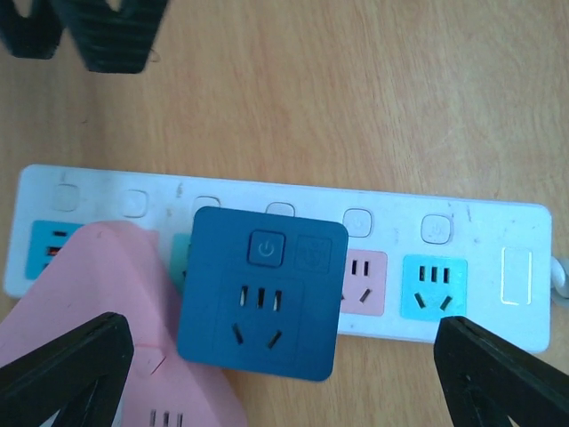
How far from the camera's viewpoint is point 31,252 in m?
0.197

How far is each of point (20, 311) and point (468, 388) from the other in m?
0.188

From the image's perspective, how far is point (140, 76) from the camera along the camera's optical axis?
236 millimetres

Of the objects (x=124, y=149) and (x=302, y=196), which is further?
(x=124, y=149)

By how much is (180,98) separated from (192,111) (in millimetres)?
13

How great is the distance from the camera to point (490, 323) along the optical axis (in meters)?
0.179

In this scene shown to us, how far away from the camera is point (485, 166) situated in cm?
21.6

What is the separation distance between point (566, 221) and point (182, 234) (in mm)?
229

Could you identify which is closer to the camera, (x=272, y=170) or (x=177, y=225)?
(x=177, y=225)

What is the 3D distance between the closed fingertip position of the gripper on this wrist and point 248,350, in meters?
0.039

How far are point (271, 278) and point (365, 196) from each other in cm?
8.5

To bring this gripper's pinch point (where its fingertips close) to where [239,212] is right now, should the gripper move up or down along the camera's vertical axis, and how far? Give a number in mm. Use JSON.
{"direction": "up", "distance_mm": 33}

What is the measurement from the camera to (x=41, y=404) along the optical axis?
0.061 meters

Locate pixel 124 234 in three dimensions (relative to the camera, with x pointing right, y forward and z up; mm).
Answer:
(-77, 170, -11)

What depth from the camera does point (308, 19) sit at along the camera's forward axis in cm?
23.3

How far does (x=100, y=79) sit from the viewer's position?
238 millimetres

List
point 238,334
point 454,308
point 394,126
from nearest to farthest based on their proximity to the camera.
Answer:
1. point 238,334
2. point 454,308
3. point 394,126

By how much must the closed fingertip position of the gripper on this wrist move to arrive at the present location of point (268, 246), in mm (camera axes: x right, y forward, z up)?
(-6, 33, 21)

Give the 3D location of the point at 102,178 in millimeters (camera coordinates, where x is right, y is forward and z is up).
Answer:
(-103, 198, 19)

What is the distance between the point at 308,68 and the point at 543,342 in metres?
0.205

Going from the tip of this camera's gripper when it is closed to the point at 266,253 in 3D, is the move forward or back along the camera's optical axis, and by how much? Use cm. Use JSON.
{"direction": "forward", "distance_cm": 3.3}

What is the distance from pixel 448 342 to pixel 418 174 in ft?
0.488

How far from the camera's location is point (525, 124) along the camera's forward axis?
21.7cm

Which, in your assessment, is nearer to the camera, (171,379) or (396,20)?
(171,379)

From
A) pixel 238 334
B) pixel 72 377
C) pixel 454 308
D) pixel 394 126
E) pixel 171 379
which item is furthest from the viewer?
pixel 394 126

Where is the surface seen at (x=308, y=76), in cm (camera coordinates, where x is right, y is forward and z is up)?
(1.7, 22.9, 8.8)

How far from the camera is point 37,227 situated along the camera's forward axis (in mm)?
198
